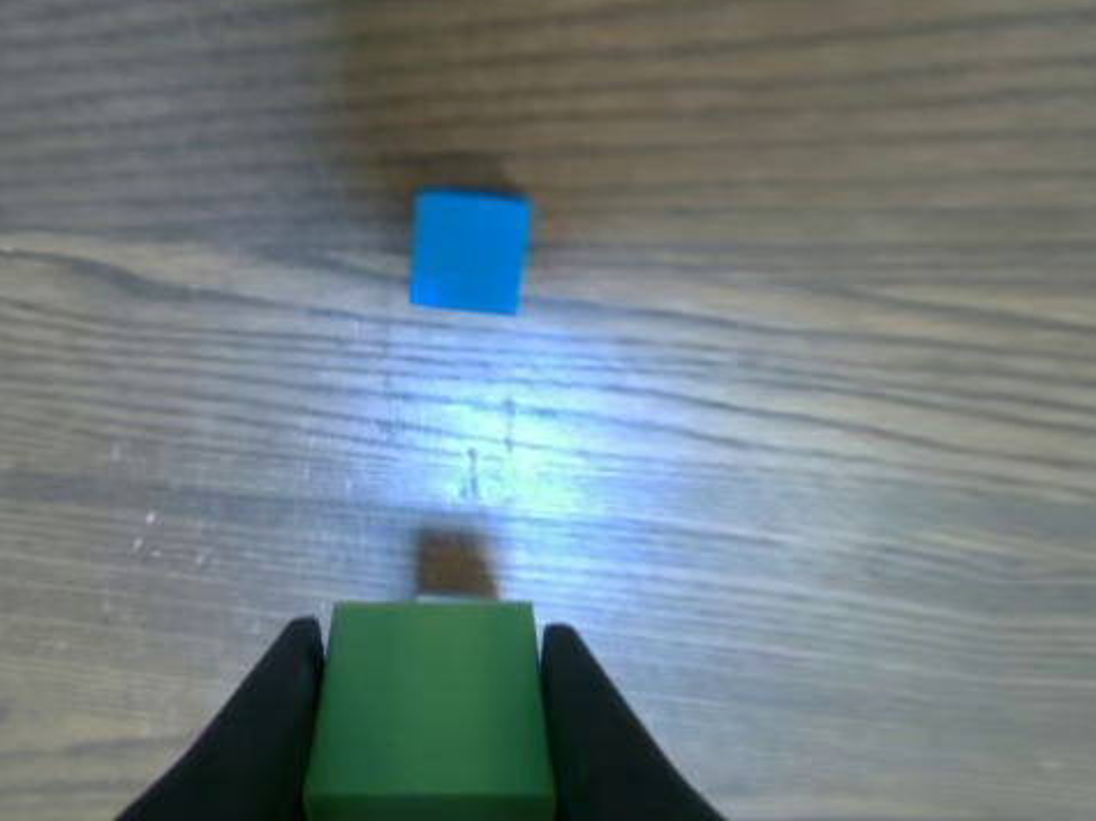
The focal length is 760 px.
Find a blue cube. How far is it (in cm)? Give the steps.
Pixel: (470, 250)
Edges: (464, 309), (474, 191)
Size in the image = sqrt((474 - 464)^2 + (309 - 191)^2) = 118 px
Physical size: about 2.7 cm
Distance = focal length * physical size / size in the image = 760 * 2.7 / 118 = 17.4 cm
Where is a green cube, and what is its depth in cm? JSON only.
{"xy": [428, 699], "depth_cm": 7.8}
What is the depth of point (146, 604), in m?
0.246
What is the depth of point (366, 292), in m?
0.209
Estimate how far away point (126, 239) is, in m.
0.211
